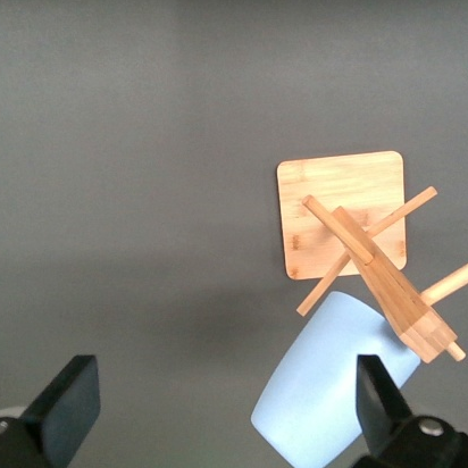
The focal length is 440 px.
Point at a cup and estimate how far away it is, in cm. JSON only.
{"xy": [318, 397], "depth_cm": 27.6}
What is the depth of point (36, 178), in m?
0.595
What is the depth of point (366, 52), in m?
0.551
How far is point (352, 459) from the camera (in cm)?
66.0
